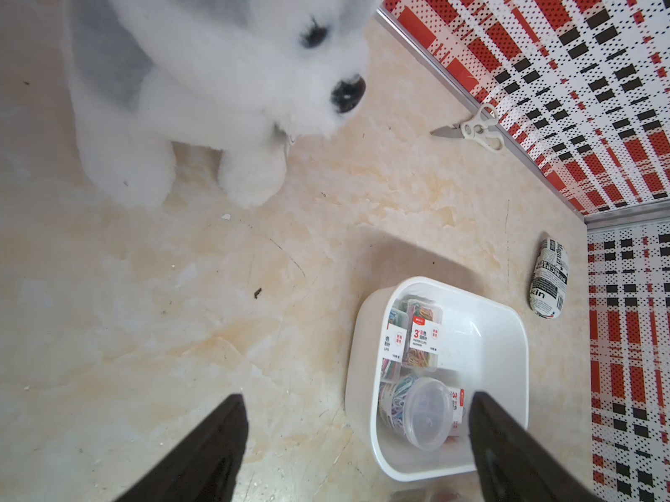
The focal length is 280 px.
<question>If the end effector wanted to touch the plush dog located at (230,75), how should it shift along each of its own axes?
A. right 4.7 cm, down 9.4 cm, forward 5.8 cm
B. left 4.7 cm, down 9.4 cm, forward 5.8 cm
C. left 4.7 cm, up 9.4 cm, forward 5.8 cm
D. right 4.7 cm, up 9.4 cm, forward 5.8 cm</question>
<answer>C</answer>
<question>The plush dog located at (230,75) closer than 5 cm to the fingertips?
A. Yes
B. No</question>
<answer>B</answer>
